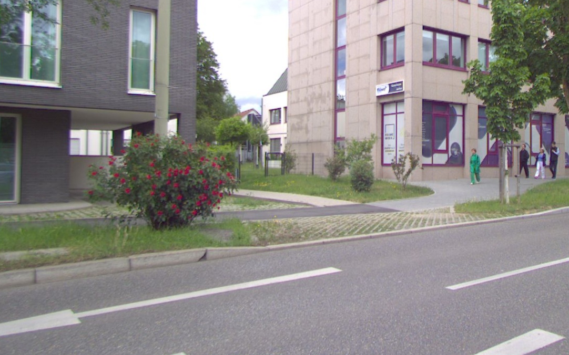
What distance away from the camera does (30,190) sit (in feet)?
57.1

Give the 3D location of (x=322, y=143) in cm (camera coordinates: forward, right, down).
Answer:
(2965, 218, -187)

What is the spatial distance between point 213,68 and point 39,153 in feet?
157

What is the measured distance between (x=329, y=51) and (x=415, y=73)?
24.2 feet

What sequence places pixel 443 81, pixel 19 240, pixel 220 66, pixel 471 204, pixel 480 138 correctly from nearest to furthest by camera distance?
pixel 19 240 < pixel 471 204 < pixel 443 81 < pixel 480 138 < pixel 220 66

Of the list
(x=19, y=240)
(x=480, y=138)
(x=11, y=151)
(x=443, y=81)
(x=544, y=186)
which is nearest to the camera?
(x=19, y=240)

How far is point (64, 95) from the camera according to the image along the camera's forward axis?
1639cm

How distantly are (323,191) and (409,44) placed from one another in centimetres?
829

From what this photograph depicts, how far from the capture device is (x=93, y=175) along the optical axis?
27.3ft

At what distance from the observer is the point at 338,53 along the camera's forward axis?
29.7 meters

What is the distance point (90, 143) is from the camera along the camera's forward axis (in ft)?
135

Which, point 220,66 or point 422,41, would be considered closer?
point 422,41

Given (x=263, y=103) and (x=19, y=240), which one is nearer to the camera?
(x=19, y=240)

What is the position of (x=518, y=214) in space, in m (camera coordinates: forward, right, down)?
(11.34, 5.32, 0.83)

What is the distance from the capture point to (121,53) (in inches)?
672

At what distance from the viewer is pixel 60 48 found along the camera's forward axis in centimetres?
1649

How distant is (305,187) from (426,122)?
6.82m

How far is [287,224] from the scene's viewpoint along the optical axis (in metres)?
10.6

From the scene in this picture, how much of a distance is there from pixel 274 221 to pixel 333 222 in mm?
1246

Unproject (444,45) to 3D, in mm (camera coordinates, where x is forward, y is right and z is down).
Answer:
(27644, 8813, -6991)

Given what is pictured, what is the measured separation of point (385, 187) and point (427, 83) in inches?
249

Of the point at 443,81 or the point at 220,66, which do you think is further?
the point at 220,66

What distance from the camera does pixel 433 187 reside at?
19139 mm
